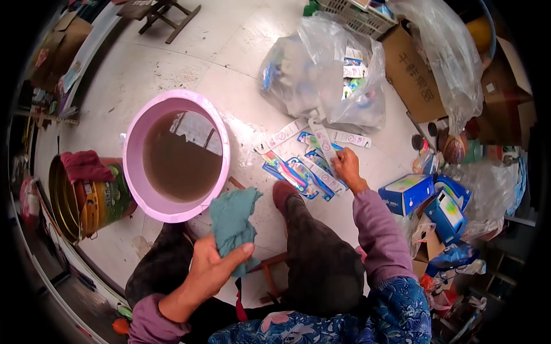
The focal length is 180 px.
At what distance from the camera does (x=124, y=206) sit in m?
0.481

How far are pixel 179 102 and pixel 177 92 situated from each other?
0.032 meters

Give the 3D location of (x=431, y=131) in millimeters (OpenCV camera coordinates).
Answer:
(932, -212, 702)

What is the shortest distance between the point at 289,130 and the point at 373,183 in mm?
462

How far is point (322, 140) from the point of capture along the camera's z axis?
519 mm

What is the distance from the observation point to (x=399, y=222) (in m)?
0.628

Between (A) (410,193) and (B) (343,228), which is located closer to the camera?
(A) (410,193)

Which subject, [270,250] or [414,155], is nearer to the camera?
[270,250]

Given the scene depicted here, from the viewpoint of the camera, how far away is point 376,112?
0.535 metres

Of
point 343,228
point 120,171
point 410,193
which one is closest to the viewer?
point 120,171

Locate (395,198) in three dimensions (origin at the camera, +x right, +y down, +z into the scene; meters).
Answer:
(0.494, 0.126, 0.581)

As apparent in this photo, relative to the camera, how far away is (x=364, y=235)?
0.343 metres

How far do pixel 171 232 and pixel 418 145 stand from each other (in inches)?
46.71

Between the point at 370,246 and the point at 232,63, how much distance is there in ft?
2.527

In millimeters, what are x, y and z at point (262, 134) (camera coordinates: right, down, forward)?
(-39, -117, 636)

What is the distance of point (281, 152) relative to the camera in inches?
25.68

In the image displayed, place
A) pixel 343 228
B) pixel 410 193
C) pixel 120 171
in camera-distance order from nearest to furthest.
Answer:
1. pixel 120 171
2. pixel 410 193
3. pixel 343 228

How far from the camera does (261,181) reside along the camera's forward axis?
647 mm

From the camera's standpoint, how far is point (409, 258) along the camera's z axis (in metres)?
0.214

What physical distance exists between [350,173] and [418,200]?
1.435 ft

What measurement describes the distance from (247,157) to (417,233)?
2.632 feet

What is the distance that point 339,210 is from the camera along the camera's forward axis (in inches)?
26.54
